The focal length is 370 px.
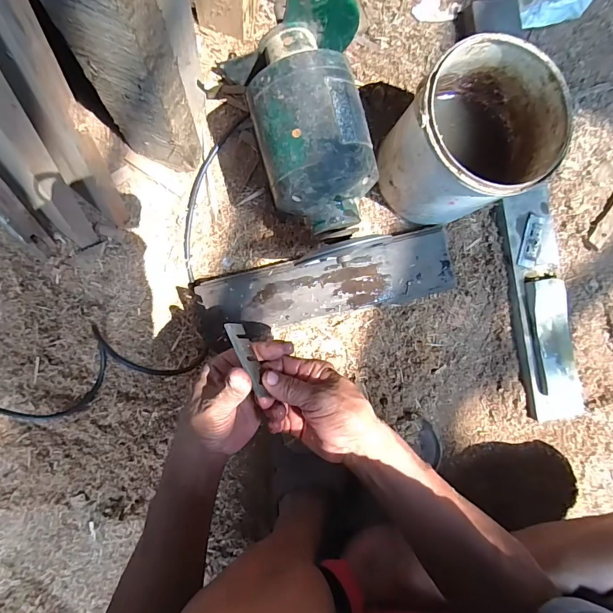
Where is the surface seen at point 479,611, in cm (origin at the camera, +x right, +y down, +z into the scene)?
(15.0, 26.4, 32.7)

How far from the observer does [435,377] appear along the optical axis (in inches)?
23.12

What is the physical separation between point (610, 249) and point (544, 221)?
5.91 inches

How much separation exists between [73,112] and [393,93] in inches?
17.67

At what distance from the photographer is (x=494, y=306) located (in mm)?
596

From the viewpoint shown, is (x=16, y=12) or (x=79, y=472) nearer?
(x=16, y=12)

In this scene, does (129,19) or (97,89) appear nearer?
(129,19)

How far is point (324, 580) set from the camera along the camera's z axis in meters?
0.35

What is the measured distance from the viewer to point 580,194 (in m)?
0.62

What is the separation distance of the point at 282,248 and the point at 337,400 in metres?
0.28

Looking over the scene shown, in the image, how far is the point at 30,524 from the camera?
535 mm

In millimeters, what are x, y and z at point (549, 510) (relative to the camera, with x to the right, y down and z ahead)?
(386, 325, 598)

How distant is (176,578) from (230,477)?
23.0cm

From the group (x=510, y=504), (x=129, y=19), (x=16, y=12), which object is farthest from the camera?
(x=510, y=504)

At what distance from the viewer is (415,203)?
0.53m

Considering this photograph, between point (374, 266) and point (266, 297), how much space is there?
0.538 feet

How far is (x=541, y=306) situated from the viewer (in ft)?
1.84

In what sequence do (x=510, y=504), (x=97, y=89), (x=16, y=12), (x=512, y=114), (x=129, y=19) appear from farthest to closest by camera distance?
(x=510, y=504) > (x=512, y=114) > (x=97, y=89) > (x=129, y=19) > (x=16, y=12)

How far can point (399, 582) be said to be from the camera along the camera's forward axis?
1.498 ft

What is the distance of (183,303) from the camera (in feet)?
1.87

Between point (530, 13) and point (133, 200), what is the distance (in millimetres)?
679

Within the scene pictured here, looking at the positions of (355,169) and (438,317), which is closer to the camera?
(355,169)

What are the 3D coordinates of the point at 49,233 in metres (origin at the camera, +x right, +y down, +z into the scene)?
(-0.368, -0.104, 0.535)
